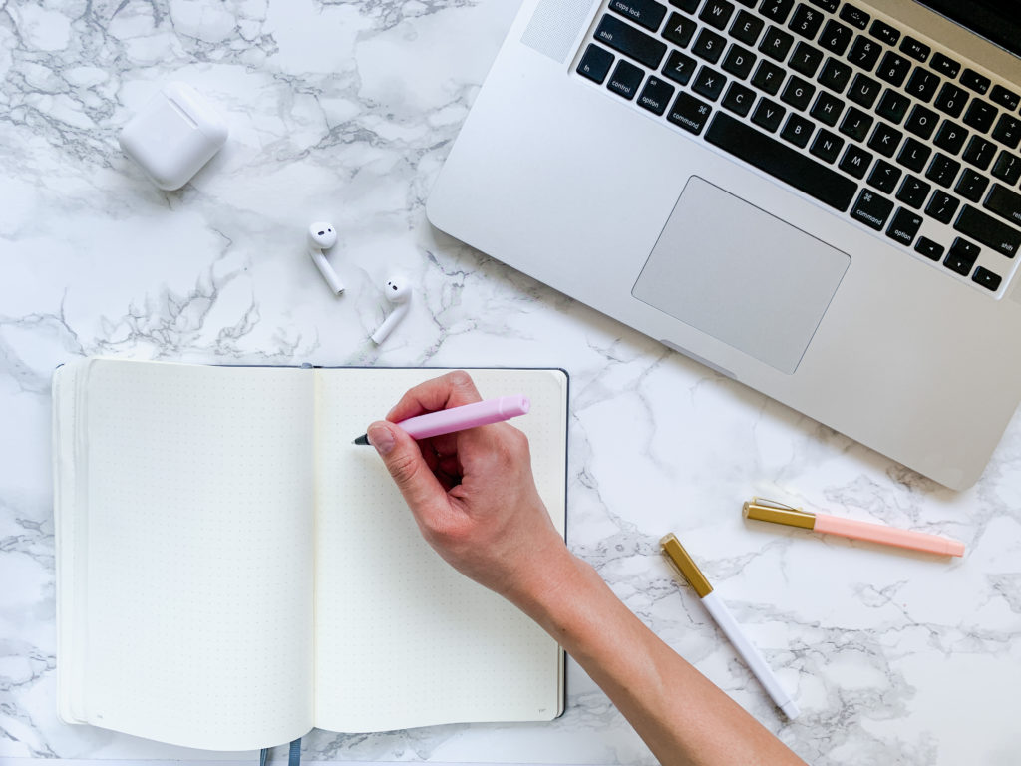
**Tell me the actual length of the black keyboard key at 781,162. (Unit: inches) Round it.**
Approximately 4in.

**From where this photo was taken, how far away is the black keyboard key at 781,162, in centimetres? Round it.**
Approximately 62cm.

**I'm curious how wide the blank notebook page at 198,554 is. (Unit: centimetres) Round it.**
Approximately 12cm.

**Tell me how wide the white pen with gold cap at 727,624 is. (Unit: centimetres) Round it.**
Approximately 1cm.

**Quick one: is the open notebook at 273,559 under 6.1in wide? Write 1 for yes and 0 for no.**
0

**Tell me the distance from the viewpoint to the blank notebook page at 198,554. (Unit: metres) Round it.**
Approximately 0.61m.

